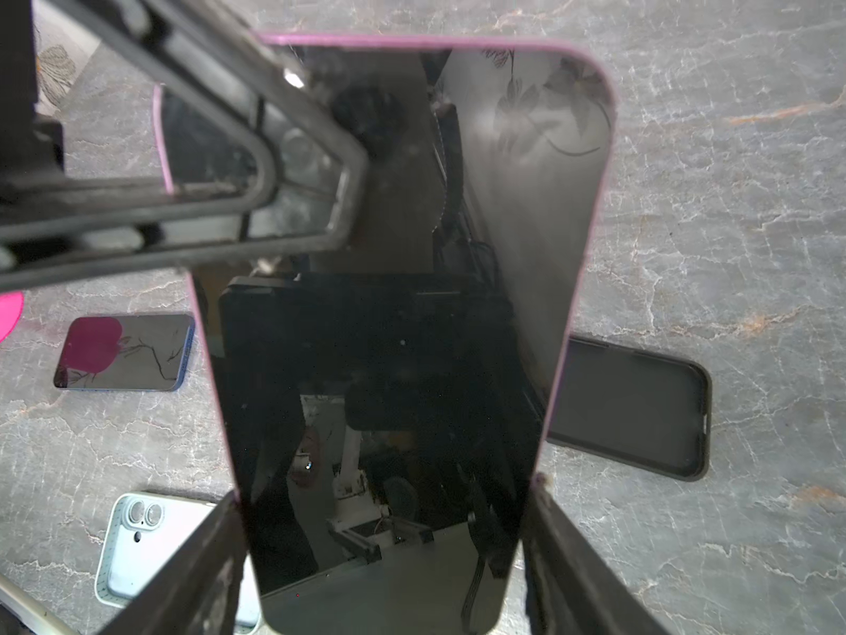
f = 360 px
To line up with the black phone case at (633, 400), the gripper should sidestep right.
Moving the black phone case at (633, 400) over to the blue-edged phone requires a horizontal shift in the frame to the left.
